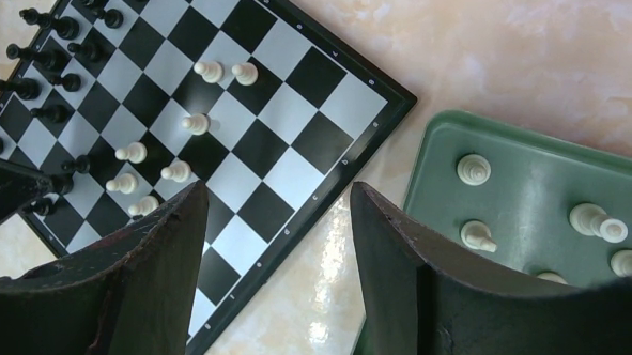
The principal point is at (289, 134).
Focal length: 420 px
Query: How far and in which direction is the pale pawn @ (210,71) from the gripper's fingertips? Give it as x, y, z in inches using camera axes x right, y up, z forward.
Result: [-2.1, 2.6, 5.9]
